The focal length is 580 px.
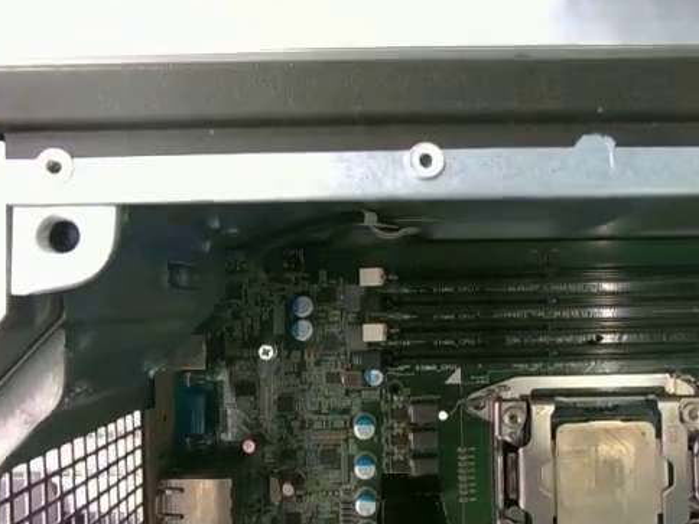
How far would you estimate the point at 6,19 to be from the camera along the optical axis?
0.26m

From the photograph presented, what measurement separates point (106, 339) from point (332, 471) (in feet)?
0.43

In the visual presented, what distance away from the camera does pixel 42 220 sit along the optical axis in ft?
0.26

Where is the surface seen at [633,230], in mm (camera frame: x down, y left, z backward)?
(-12, -105, -208)

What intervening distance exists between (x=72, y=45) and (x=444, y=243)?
0.607ft

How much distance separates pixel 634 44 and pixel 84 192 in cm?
25.2

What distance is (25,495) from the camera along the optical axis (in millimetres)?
125

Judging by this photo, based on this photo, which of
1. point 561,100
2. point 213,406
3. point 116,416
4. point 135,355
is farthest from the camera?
point 213,406

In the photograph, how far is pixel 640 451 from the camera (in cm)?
20.9

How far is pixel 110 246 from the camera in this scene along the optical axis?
79mm

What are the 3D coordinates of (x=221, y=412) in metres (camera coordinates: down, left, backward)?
(0.058, 0.049, -0.223)

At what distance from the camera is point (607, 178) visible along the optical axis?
2.99 inches

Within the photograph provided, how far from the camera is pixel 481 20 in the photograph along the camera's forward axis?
254 mm

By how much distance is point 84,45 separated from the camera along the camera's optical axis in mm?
258

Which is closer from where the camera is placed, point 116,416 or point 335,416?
point 116,416

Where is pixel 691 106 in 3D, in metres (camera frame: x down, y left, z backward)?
(-0.021, -0.045, -0.074)

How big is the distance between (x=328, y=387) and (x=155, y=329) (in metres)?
0.10

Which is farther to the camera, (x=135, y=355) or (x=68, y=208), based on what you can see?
(x=135, y=355)

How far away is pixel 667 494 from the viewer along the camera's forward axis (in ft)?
0.68

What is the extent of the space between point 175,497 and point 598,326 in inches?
6.58

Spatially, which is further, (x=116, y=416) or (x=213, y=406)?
(x=213, y=406)

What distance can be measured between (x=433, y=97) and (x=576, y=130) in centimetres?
2.0

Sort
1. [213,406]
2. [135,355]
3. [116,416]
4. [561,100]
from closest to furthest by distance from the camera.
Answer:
[561,100]
[135,355]
[116,416]
[213,406]
